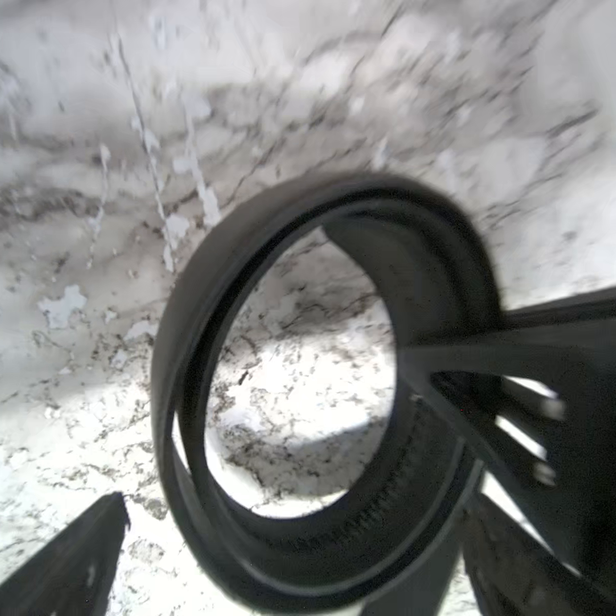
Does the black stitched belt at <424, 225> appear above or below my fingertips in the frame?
The black stitched belt at <424, 225> appears above the fingertips in the frame.
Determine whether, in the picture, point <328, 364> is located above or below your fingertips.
Point <328, 364> appears above the fingertips in the picture.
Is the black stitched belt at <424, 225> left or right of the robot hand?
That's right.
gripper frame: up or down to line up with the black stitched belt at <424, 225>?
Shift up.
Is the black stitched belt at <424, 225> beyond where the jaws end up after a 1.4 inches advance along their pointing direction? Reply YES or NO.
YES.
